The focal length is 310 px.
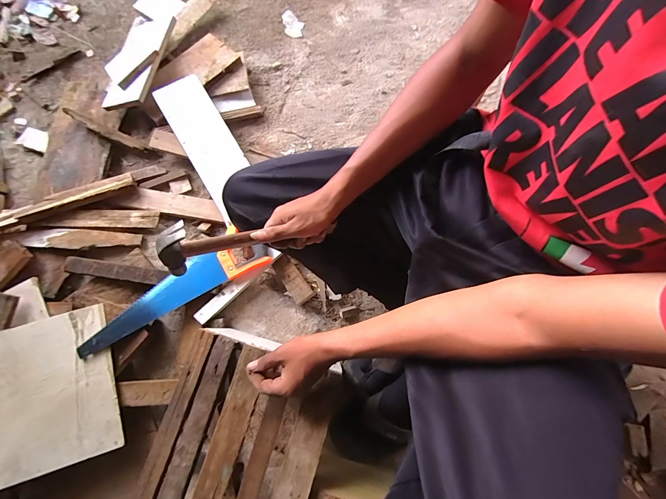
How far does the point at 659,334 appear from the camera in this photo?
0.667ft

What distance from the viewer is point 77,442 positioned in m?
0.567

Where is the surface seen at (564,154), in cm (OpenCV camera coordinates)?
(18.2, -7.5, 24.5)

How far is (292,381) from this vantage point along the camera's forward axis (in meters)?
0.419

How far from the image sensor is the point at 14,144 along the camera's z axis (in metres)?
0.799

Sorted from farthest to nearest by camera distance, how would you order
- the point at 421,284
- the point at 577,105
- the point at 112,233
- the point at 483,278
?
the point at 112,233
the point at 421,284
the point at 483,278
the point at 577,105

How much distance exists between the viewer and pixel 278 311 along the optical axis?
2.275ft

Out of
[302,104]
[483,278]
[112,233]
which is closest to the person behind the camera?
[483,278]

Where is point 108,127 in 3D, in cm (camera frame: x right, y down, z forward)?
(-57.5, -31.2, 79.5)

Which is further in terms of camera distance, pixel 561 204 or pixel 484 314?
pixel 484 314

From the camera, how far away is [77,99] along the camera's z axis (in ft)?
2.711

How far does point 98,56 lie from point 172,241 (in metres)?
0.911

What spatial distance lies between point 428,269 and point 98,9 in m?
1.241

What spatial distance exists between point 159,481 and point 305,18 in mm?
1164

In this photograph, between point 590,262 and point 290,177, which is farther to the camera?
point 290,177

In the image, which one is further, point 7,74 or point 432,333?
point 7,74

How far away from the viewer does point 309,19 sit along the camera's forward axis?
0.939 metres

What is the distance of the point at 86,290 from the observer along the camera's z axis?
67.2 cm

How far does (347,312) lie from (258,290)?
211 millimetres

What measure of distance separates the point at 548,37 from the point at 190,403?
618 millimetres

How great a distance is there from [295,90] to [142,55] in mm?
434

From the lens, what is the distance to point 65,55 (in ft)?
2.948

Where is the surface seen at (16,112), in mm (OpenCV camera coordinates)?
(-866, -374, 851)
